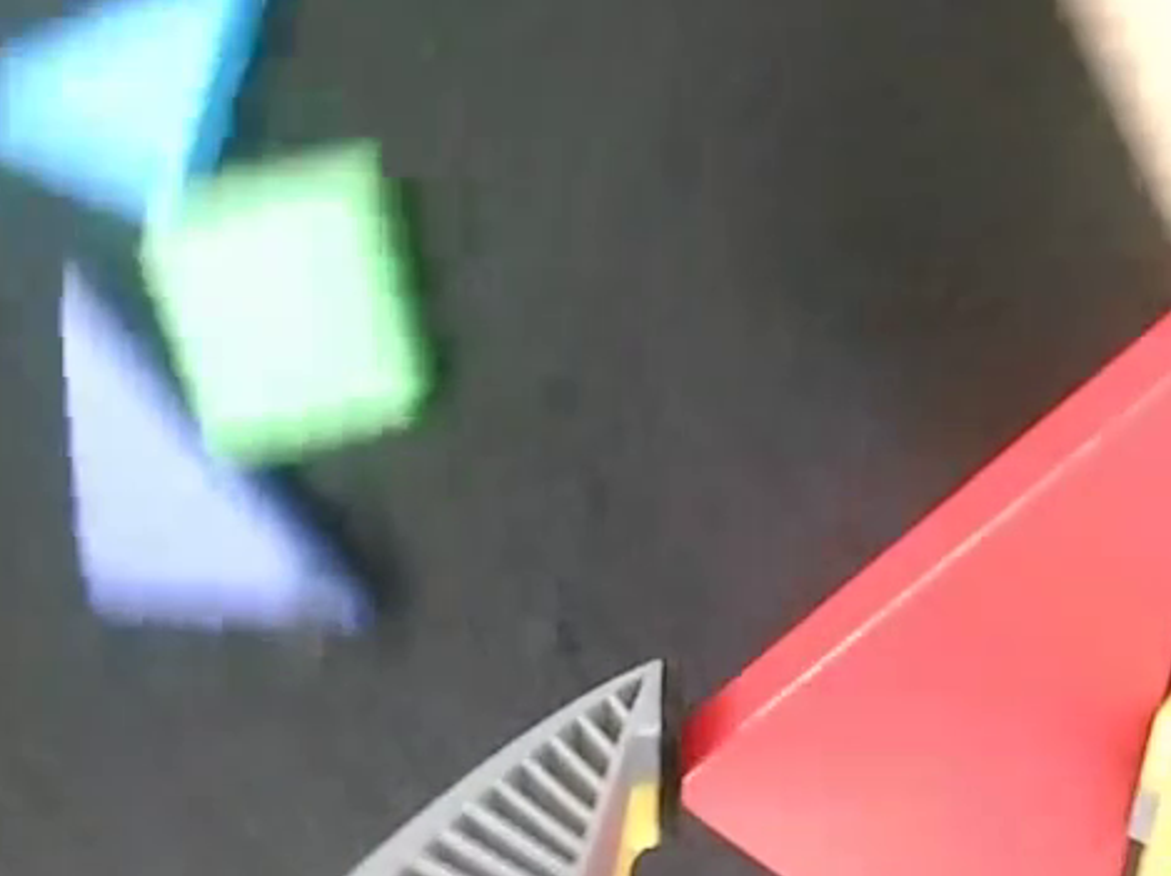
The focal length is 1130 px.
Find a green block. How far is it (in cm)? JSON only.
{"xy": [273, 273], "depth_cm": 16.6}
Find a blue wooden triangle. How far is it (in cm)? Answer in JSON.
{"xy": [108, 106], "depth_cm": 16.3}
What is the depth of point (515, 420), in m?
0.179
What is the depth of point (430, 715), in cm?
19.6
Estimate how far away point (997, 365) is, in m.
0.170
